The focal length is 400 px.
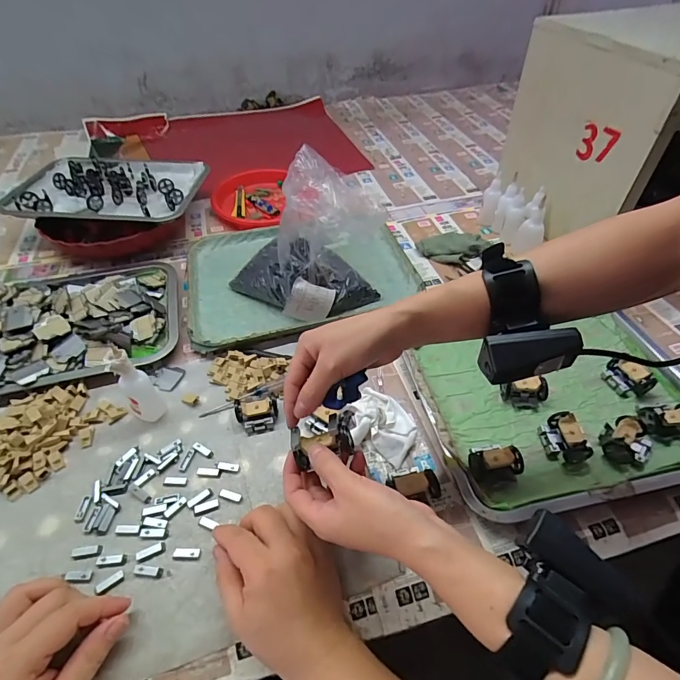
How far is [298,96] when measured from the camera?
234.3 cm

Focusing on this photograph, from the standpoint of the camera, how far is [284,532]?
32.7cm

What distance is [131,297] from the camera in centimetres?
57.5

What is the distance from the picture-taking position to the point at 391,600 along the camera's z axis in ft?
1.11

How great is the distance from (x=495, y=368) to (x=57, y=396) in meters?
0.50

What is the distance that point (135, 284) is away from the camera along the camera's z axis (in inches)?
23.99

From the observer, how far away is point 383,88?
2.46 m

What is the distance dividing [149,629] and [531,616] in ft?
0.98

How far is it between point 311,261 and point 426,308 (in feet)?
0.88

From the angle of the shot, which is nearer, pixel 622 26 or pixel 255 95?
pixel 622 26

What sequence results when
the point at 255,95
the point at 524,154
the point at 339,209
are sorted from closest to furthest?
the point at 339,209
the point at 524,154
the point at 255,95

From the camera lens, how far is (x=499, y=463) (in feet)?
1.31

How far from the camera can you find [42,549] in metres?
0.38

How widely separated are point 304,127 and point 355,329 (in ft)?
3.58

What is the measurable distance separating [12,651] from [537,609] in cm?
34.8

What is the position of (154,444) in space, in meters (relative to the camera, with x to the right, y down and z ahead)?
(-0.208, 0.118, 0.450)

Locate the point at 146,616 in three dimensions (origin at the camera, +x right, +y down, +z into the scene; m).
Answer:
(-0.163, 0.232, 0.337)

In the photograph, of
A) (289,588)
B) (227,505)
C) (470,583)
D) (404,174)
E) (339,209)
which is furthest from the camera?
(404,174)

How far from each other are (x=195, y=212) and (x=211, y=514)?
61.5 centimetres

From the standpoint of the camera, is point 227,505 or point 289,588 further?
point 227,505

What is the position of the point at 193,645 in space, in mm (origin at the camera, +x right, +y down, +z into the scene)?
(-119, 247, 323)

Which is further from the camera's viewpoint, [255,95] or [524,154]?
[255,95]

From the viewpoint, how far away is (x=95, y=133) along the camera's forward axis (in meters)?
1.05
